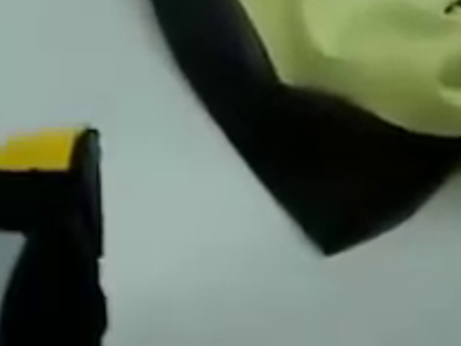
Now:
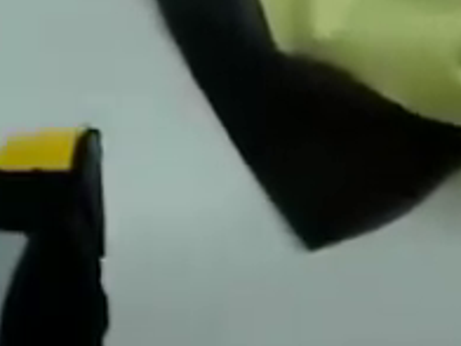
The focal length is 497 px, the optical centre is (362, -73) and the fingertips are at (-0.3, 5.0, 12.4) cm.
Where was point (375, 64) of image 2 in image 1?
[366, 88]
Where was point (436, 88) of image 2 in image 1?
[423, 105]
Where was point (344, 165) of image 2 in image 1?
[348, 179]
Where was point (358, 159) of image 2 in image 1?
[361, 172]
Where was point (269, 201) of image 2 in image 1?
[283, 215]
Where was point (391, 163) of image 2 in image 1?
[394, 171]
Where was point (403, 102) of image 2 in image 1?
[395, 120]
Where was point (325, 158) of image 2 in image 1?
[331, 174]
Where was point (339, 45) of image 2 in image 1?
[333, 73]
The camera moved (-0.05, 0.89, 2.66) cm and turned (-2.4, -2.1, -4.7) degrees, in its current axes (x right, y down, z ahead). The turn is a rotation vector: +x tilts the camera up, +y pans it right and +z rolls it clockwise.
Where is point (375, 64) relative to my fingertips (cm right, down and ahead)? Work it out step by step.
Match in image 1: (366, 88)
Lens distortion: small
Corrected for the turn = (366, 88) rotated by (2.4, 2.1, 4.7) degrees = (372, 66)
Disparity in x = 372 - 375 = -3 px, too small to triangulate
Depth by eye ≈ 19.5 cm
Right of the camera = (x - centre x) * depth / focal length = (375 - 362) * 19.5 / 497 = 0.5 cm
Down from the camera = (y - centre y) * depth / focal length = (64 - (-73)) * 19.5 / 497 = 5.4 cm
Offset = (right, down, depth) - fingertips = (0.5, 5.4, 19.5) - (-0.3, 5.0, 12.4) = (0.8, 0.4, 7.1) cm
Would the fingertips close on that exact spot? no
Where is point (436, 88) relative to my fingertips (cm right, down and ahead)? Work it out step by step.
Match in image 1: (423, 105)
Lens distortion: too large to triangulate
Depth by eye ≈ 18.5 cm
Right of the camera ≈ 2.9 cm
Down from the camera ≈ 6.3 cm
Offset = (right, down, depth) - fingertips = (2.9, 6.3, 18.5) - (-0.3, 5.0, 12.4) = (3.2, 1.3, 6.1) cm
Would the fingertips close on that exact spot? no
